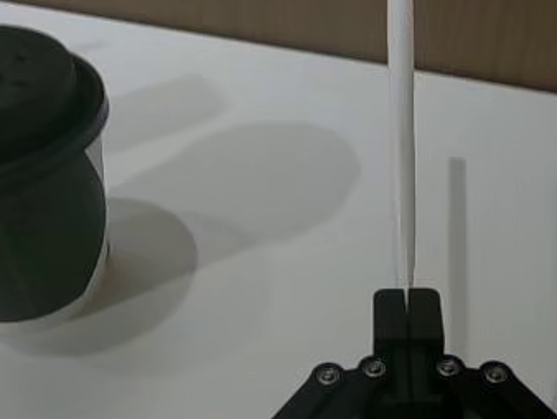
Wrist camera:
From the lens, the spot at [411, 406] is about 14.2 centimeters away.
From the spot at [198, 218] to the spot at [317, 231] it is 6.0 centimeters.
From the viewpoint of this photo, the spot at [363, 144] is 37.6 centimeters away.
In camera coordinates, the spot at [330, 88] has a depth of 42.1 centimeters.
